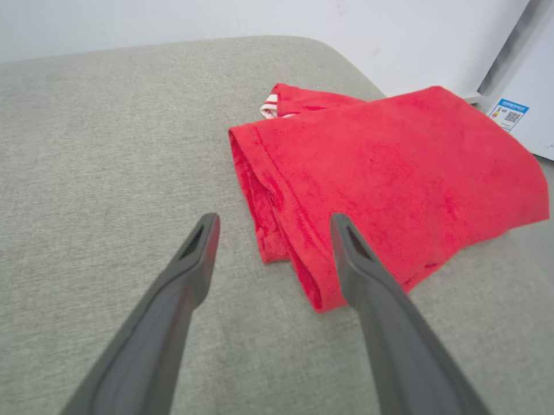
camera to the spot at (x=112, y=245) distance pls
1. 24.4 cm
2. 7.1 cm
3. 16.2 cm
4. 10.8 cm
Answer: 3
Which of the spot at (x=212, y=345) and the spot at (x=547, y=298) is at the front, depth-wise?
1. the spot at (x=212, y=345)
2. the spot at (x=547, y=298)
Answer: 1
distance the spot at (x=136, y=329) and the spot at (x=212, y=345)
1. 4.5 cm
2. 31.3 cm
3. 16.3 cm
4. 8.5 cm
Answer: 4
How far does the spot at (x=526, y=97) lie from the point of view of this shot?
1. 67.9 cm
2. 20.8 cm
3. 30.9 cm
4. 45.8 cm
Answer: 1
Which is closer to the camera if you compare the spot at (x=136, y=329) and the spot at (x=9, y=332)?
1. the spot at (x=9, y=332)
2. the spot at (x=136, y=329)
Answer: 2
